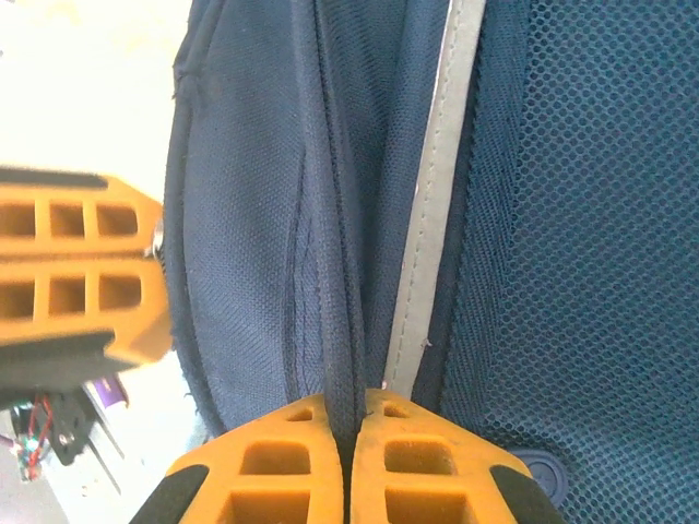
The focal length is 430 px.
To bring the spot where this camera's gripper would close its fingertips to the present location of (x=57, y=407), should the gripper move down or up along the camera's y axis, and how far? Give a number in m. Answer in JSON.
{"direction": "down", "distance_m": 0.109}

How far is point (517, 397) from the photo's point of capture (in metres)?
0.100

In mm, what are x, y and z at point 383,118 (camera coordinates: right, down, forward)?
(9, -34, 103)

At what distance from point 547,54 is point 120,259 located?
123mm

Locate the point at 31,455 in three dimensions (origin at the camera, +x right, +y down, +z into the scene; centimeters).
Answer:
(-31.9, 19.9, 43.1)

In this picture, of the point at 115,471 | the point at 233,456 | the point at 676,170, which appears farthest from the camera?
the point at 115,471

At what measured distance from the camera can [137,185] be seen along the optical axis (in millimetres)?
347

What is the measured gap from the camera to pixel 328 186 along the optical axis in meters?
0.077

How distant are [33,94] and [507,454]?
549 mm

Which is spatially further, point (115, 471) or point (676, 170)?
point (115, 471)

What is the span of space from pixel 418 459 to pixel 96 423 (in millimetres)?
410

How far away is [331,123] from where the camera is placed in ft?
0.260

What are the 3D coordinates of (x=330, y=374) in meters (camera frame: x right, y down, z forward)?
(-0.003, 0.020, 0.074)

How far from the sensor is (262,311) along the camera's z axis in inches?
3.87

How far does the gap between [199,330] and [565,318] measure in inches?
3.47

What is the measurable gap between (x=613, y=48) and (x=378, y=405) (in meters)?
0.096

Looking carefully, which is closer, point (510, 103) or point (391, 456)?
point (391, 456)

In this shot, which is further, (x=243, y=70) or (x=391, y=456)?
(x=243, y=70)

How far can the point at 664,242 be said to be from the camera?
94 millimetres

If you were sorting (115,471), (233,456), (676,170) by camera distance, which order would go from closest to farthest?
(233,456), (676,170), (115,471)

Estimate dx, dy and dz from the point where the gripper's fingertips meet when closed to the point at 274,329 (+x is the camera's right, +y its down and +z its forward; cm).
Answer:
(-1.7, -1.8, 0.3)

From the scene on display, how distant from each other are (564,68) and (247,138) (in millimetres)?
77

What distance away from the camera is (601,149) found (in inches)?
3.87

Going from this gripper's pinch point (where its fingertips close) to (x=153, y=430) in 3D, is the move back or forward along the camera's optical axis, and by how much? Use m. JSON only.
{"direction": "forward", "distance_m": 0.246}

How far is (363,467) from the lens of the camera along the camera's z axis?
63 mm

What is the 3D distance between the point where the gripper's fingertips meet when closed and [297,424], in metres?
0.021

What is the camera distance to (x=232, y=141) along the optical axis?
104 millimetres
